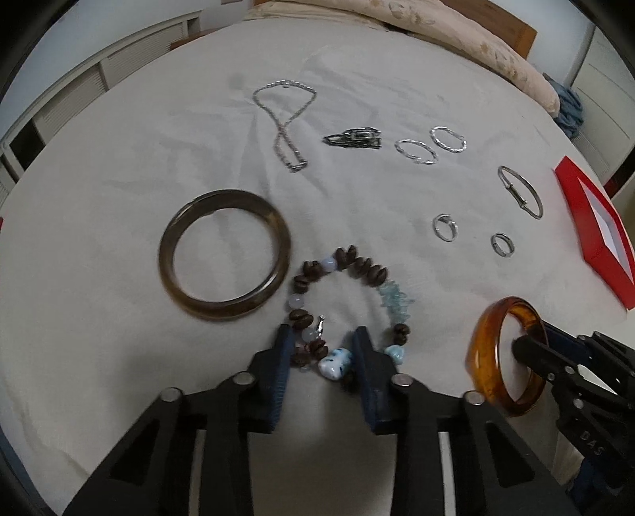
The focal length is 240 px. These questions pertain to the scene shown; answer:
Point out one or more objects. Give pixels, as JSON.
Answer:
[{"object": "dark brown bangle", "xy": [224, 260]}, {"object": "beaded bracelet", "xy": [359, 266]}, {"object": "thin silver bangle", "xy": [520, 190]}, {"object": "amber bangle", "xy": [486, 345]}, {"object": "silver chain necklace", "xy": [284, 123]}]

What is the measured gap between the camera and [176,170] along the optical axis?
155 millimetres

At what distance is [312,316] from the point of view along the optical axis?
4.58 inches

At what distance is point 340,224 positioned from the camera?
144mm

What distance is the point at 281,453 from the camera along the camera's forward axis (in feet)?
0.29

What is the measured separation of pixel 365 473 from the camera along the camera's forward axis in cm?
8.5

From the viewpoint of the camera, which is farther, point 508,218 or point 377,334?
point 508,218

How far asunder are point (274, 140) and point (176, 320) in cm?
15.2

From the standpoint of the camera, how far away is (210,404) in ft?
0.20

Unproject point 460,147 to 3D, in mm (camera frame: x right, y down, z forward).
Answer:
(147, -130, 207)

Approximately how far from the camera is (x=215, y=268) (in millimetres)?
124

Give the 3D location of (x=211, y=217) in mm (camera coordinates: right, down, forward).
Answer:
(-69, -32, 138)

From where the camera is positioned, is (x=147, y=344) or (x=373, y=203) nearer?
(x=147, y=344)

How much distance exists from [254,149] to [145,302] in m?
0.14

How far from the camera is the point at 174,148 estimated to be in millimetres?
168

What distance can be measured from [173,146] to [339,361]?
21.8 cm

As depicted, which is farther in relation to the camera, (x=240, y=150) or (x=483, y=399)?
(x=240, y=150)

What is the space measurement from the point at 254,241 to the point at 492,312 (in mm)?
149
